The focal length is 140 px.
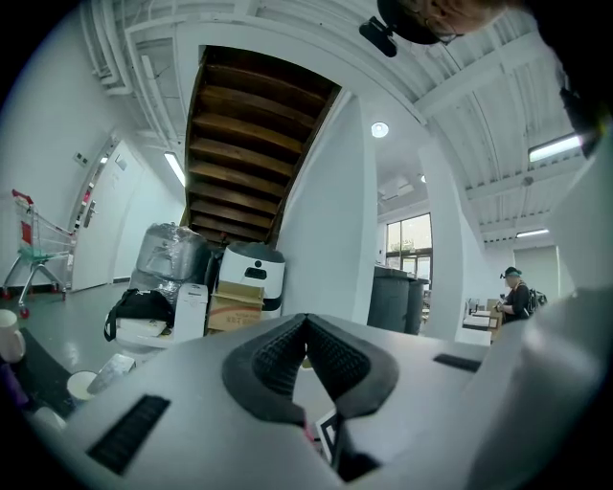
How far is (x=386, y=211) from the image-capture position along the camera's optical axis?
6801 mm

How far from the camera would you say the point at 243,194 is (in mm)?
1698

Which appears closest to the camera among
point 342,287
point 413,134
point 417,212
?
point 342,287

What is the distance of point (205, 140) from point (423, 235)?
25.289 ft

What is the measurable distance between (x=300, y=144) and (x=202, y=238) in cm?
135.1

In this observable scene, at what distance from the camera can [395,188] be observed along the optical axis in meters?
5.506

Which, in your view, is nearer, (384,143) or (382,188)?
(384,143)

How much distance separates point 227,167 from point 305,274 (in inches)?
57.63

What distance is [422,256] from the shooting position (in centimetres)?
526.0

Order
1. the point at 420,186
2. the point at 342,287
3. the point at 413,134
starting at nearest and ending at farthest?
1. the point at 342,287
2. the point at 413,134
3. the point at 420,186

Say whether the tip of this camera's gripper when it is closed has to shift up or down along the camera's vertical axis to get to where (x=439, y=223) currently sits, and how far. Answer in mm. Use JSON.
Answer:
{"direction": "up", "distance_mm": 221}

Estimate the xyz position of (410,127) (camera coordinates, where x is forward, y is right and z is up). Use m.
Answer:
(3.039, 3.122, 3.472)

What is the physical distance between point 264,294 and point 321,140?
5.663 feet

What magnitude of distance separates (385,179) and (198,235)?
21.976 ft

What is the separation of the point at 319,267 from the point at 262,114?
1.448 meters

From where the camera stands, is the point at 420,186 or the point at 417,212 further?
the point at 417,212

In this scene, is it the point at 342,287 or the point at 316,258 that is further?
the point at 316,258

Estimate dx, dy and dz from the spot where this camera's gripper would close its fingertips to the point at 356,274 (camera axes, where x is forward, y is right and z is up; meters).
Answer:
(0.468, 0.205, -0.074)

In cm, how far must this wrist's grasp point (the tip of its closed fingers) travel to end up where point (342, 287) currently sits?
56.9

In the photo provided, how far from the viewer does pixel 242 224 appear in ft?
6.739

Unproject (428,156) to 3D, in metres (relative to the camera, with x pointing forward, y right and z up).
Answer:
(1.045, 1.220, 0.870)

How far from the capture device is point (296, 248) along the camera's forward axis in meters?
1.368

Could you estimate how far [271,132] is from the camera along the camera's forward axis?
3.972 ft

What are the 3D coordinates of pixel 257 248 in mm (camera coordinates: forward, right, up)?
(1098, -380, -36)

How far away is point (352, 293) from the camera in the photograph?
0.567 m

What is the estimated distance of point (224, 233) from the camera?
6.250ft

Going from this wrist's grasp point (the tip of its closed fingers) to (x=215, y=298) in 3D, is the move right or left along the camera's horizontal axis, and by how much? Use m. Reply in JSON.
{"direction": "left", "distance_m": 0.528}
